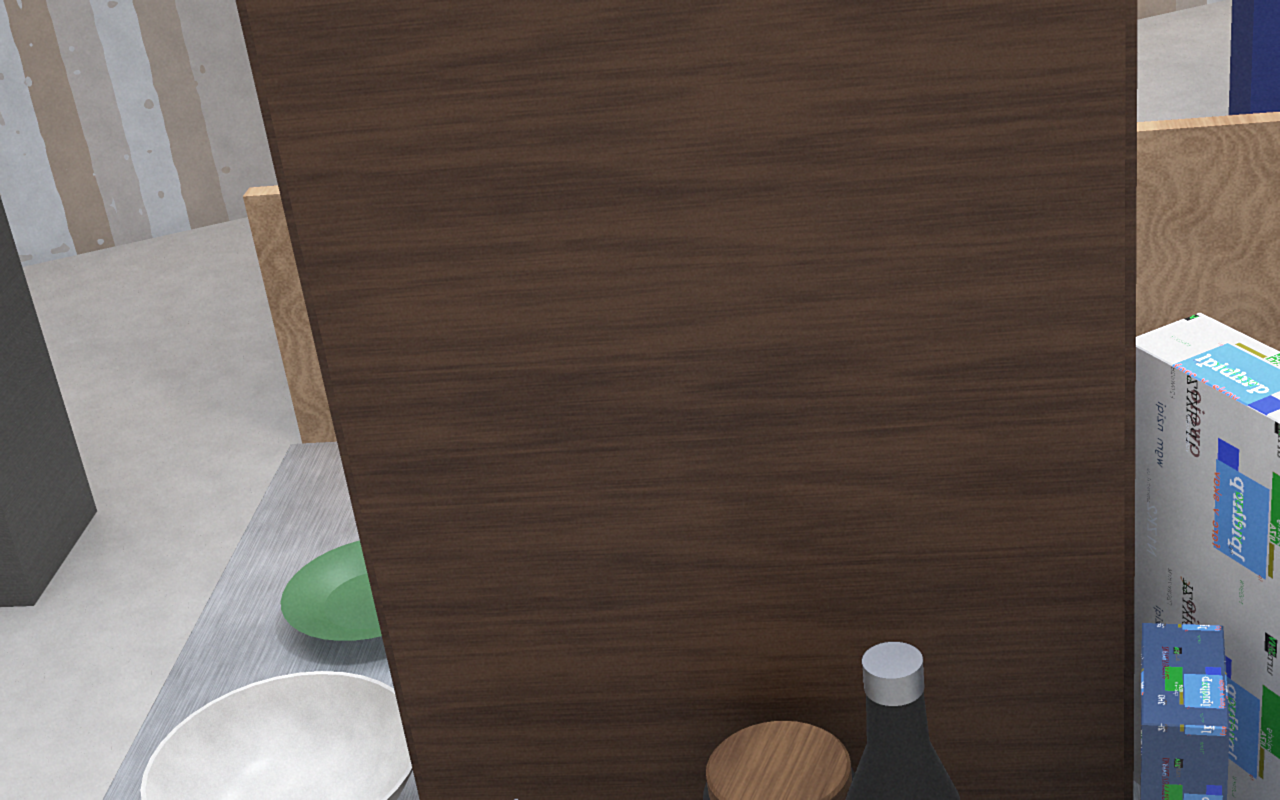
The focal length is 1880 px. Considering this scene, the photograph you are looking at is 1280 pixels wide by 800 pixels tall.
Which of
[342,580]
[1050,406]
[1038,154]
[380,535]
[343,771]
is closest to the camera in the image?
[1038,154]

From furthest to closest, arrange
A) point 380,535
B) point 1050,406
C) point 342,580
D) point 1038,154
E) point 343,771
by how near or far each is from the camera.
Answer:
point 342,580, point 343,771, point 380,535, point 1050,406, point 1038,154

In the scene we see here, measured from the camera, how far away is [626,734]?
44.57 inches

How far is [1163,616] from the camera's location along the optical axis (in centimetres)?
108.7

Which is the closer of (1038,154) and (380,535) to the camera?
(1038,154)

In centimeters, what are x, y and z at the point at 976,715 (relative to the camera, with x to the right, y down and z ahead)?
(19.7, 18.5, 110.0)

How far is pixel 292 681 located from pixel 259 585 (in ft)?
0.708

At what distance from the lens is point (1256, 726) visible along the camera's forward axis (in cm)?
104.0

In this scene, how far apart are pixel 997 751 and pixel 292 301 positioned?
0.832m

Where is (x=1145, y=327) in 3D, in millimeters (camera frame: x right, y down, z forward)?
(432, -62, 1607)

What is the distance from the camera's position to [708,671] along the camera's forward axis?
1103 mm

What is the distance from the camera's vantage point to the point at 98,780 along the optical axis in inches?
104.55

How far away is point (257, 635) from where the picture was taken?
143.4cm

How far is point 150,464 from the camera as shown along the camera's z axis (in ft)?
11.336

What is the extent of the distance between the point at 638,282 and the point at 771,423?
0.109 metres

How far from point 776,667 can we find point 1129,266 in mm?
314

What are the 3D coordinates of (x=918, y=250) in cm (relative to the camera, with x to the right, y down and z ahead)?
(14.2, -7.6, 95.9)

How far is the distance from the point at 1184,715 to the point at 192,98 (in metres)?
3.705

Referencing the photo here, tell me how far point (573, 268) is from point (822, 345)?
5.40 inches

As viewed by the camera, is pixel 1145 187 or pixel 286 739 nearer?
pixel 286 739

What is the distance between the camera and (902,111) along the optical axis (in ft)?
3.030

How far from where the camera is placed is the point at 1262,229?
155.2 centimetres

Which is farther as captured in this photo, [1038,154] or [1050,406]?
[1050,406]
